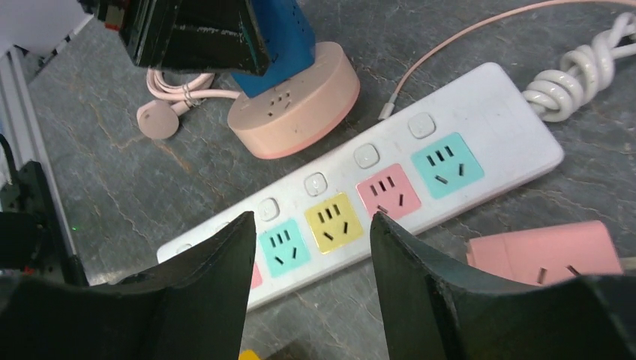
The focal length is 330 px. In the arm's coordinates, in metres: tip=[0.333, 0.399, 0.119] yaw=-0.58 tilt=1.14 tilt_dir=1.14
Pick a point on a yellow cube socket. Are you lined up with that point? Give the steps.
Yellow cube socket: at (332, 219)
Where the gripper would land if lowered straight down: (349, 229)
Error right in the image ≈ -0.012 m
Error up in the image ≈ 0.008 m
Image right, in the arm's axes = (cos(yaw), sin(yaw)) = (cos(-0.58), sin(-0.58)) = (0.836, -0.548)
Image up, in the arm's axes = (-sin(yaw), cos(yaw)) = (0.548, 0.836)
Move = error right × image right + error up × image up = -0.012 × (0.836, -0.548) + 0.008 × (0.548, 0.836) = (-0.006, 0.013) m
Goal = tip + move = (0.333, 0.399) + (-0.006, 0.013) = (0.327, 0.412) m
Distance to move = √((-0.006)² + 0.013²) = 0.014 m
Lined up (within 0.02 m)? 0.014 < 0.02, so yes
